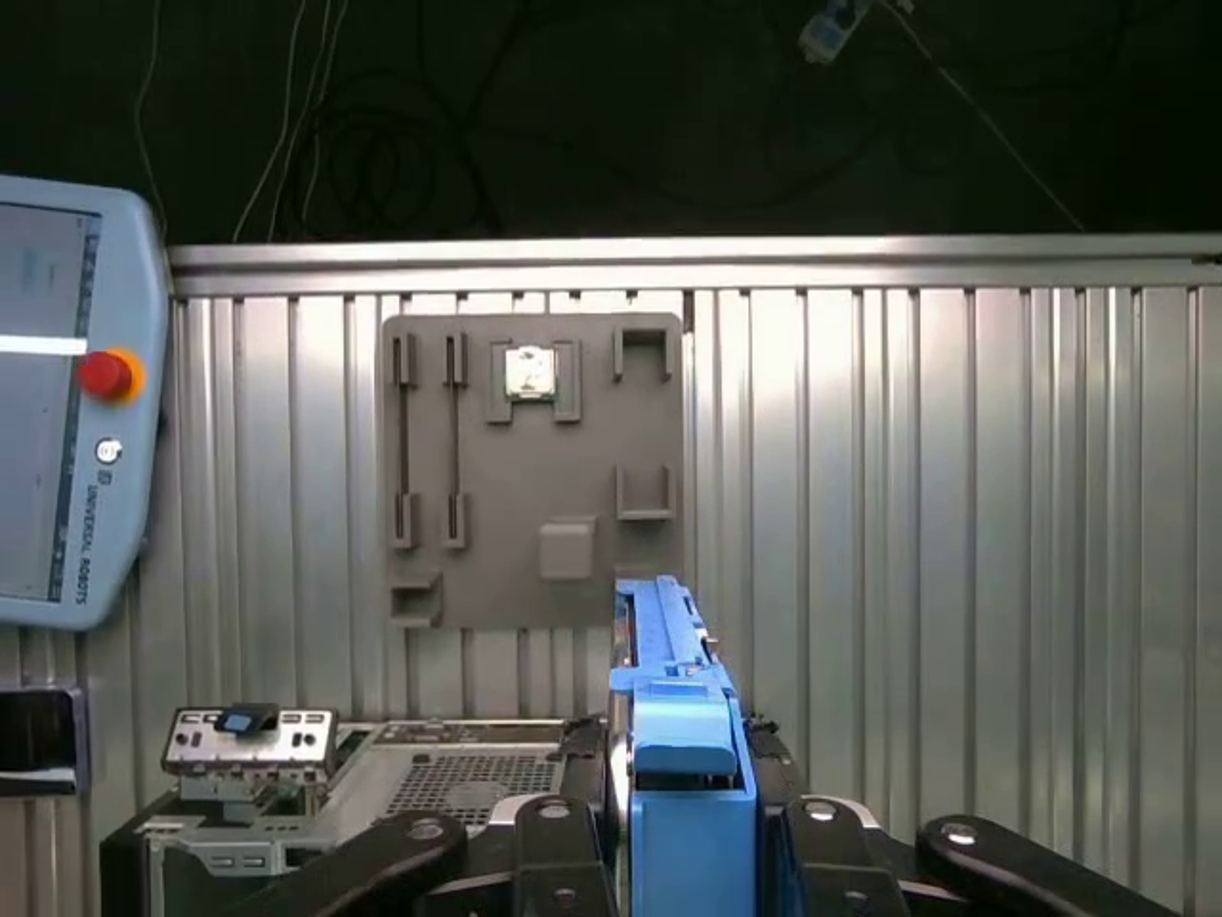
the grey holder depth estimate	20.6 inches.
width of the grey holder	7.9 inches.
